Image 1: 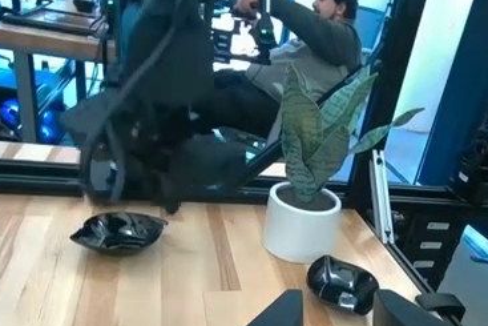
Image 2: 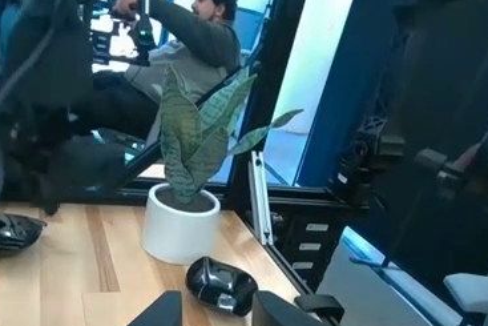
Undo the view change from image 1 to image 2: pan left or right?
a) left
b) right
a)
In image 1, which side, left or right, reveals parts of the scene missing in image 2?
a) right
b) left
b)
